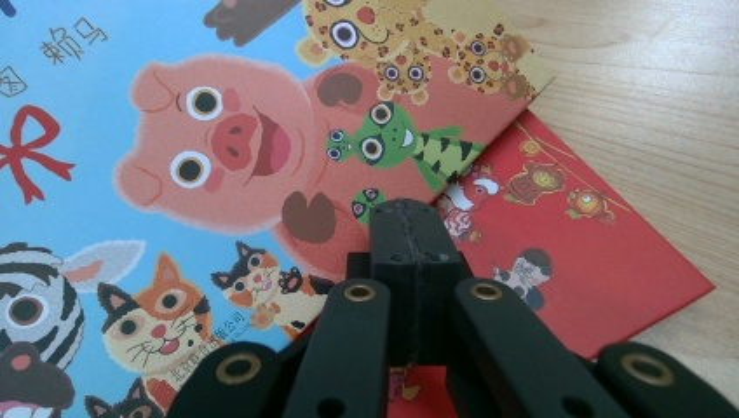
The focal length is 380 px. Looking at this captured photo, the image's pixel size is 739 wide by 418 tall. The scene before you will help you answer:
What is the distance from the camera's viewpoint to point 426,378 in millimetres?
96

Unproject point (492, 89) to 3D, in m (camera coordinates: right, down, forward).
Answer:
(0.040, -0.039, 0.123)

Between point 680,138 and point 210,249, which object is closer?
point 210,249

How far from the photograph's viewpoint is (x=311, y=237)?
0.09m

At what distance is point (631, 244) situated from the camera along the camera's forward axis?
0.335ft

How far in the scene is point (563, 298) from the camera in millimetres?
99

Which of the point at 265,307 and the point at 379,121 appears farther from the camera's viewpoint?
the point at 379,121

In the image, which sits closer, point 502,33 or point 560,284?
point 560,284

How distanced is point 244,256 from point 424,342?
4.6 centimetres

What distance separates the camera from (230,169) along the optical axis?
92mm

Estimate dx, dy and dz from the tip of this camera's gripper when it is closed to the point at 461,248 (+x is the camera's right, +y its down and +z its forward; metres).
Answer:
(0.018, 0.005, -0.001)

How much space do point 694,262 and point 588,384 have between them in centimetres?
8.7

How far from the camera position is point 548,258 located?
0.343ft

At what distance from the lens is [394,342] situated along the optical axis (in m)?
0.07

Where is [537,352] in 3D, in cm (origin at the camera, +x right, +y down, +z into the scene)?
(2.4, 2.1, 5.4)

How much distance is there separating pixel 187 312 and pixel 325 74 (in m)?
0.08

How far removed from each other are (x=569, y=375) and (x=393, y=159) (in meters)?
0.07

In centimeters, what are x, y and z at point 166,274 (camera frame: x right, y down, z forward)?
(-4.9, 1.6, 9.1)

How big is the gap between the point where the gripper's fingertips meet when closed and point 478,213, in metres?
0.03

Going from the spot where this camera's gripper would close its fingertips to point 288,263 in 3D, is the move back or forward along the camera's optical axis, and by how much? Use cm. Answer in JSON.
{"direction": "back", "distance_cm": 2.1}

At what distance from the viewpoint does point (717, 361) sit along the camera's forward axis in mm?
95

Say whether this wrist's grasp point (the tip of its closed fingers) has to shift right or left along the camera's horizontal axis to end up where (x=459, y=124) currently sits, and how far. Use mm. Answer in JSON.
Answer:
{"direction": "right", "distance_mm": 20}

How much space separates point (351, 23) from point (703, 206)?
123 mm

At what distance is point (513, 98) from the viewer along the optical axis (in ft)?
0.41

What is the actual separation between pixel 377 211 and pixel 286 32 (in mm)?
70
